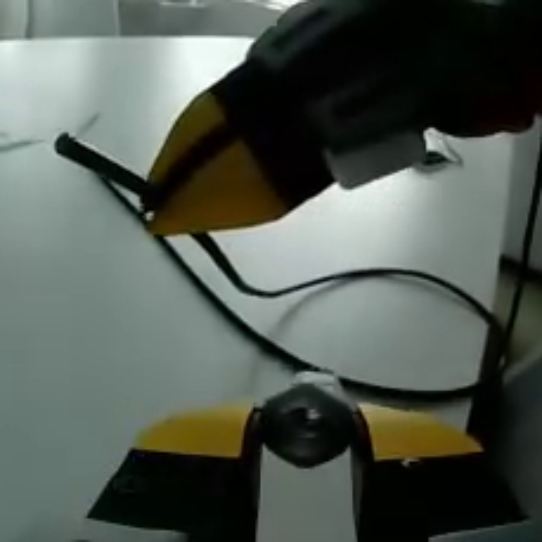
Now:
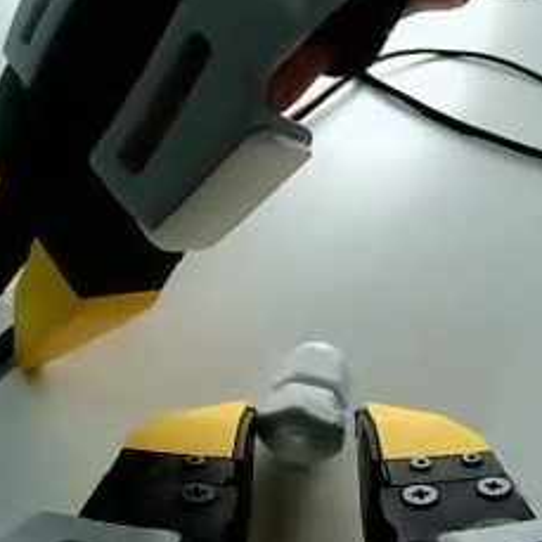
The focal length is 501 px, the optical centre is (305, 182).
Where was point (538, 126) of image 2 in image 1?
[418, 357]
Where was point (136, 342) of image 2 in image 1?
out of view
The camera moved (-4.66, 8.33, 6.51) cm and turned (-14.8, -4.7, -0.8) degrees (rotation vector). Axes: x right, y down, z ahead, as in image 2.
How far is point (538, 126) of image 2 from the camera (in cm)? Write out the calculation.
Match in image 1: (418, 357)
Lens distortion: too large to triangulate
Depth by eye ≈ 33.8 cm
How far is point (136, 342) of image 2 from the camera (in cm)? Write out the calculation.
Match in image 1: out of view, so can't triangulate
Depth by eye ≈ 13.9 cm
